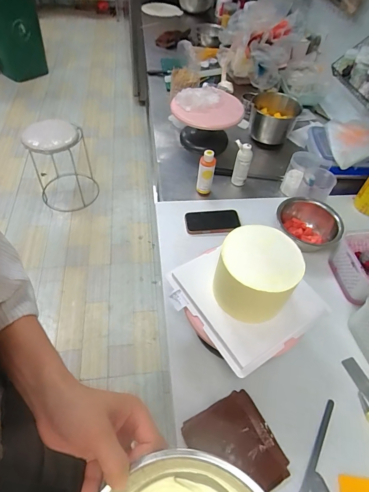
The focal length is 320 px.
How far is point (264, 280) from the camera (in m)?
0.48
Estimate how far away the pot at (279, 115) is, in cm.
114.7
